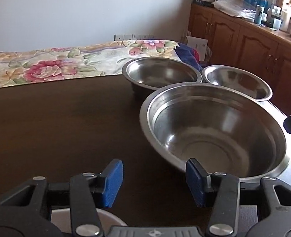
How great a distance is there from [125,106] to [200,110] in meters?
0.115

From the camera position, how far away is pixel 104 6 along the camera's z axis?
1763 mm

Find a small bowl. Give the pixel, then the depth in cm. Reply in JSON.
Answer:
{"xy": [237, 82], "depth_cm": 40.7}

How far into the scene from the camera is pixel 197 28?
1.982 meters

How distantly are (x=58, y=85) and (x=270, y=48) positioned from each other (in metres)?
1.321

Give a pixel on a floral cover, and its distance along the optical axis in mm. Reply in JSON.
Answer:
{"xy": [47, 68], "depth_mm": 989}

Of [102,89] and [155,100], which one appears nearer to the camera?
[155,100]

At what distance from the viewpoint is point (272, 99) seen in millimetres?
1265

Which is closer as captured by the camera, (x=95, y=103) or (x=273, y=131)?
(x=273, y=131)

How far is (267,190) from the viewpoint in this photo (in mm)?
80

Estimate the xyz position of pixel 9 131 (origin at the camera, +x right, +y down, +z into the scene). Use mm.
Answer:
(-179, 18, 260)

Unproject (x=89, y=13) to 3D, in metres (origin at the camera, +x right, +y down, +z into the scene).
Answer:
(-0.483, -0.893, 1.758)

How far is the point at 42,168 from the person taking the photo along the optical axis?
0.221 meters

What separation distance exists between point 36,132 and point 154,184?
0.161 meters

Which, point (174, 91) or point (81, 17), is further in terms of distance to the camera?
point (81, 17)

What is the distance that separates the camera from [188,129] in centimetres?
26.6

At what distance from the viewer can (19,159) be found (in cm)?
22.7

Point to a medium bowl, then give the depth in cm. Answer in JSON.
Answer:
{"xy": [161, 74], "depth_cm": 39.3}

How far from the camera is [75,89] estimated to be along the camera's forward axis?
357mm

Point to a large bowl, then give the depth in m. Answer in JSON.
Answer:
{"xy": [214, 129], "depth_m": 0.266}

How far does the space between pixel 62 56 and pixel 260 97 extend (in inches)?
40.79
